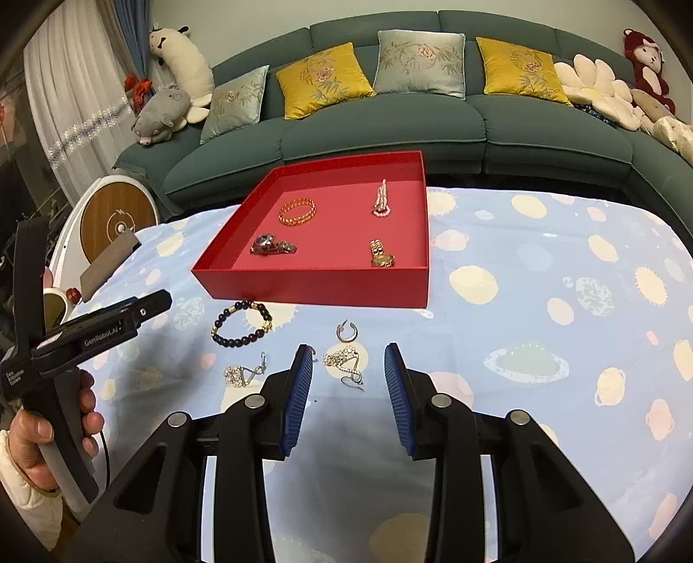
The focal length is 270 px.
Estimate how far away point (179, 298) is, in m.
0.31
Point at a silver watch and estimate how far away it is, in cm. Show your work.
Location: (271, 246)
Edge pixels: (252, 244), (293, 244)
Span in the image = 293 - 252 = 41 px
Real span ≈ 5.0 cm
Distance from the camera = focal length × real span / span in the image = 270 × 5.0 / 41 = 32.9 cm
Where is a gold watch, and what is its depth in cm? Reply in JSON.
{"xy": [381, 255], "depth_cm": 26.4}
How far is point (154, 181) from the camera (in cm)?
103.2
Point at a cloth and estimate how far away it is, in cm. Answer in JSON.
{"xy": [562, 303], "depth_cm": 18.6}
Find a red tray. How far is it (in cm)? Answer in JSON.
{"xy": [320, 287], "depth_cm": 22.6}
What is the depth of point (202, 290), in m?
0.31
